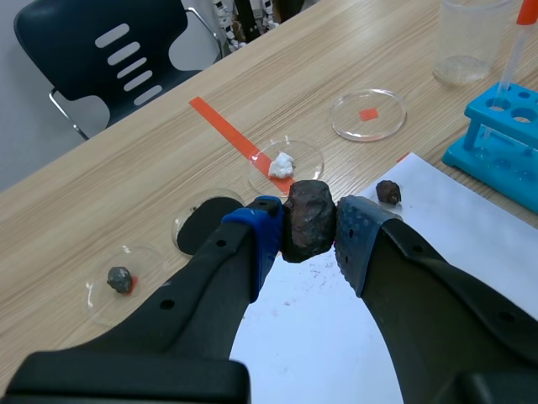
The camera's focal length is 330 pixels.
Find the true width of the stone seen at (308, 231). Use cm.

2.0 cm

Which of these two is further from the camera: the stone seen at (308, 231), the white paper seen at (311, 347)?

the white paper

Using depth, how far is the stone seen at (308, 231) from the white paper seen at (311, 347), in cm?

18.5 cm

